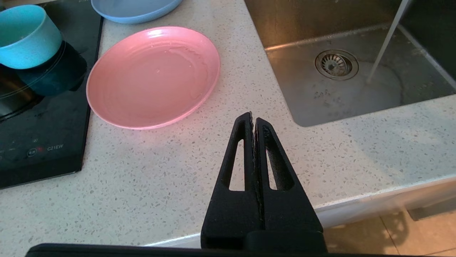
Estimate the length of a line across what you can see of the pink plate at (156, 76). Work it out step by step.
Real span ≈ 19.8 cm
Opposite edges: (91, 106), (216, 50)
Span in pixels = √((216 − 91)² + (106 − 50)²) = 137 px
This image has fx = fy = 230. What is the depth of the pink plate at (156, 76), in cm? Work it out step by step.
Distance from the camera = focal length × real span / span in pixels = 230 × 19.8 / 137 = 33.2 cm
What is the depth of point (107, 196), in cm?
28.2
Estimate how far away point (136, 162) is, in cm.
30.1
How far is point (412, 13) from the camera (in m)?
0.628
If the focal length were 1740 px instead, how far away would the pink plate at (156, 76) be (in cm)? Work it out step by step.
Distance from the camera = focal length × real span / span in pixels = 1740 × 19.8 / 137 = 251.5 cm
